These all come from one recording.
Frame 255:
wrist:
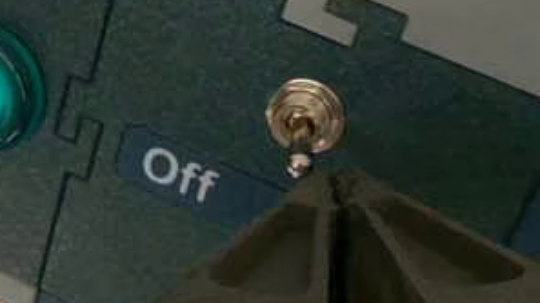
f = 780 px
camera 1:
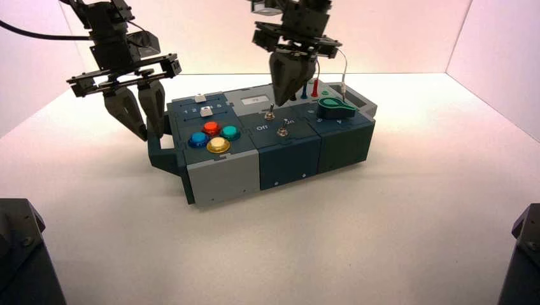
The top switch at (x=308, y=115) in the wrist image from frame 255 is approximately 2 cm in width.
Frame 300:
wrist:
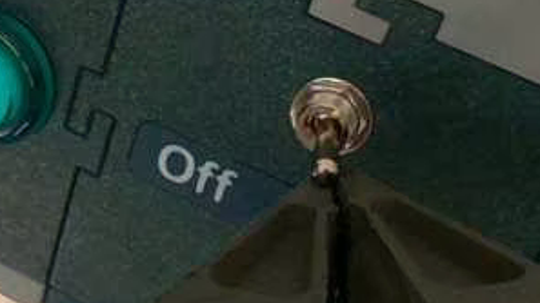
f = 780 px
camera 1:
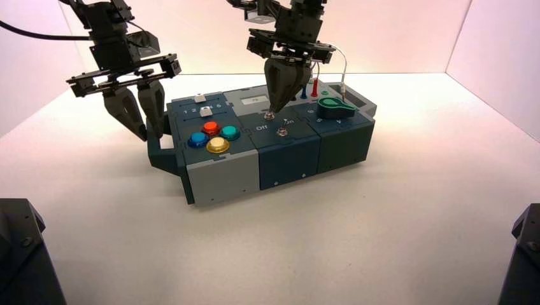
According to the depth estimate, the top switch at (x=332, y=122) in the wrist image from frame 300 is 16 cm from the camera.
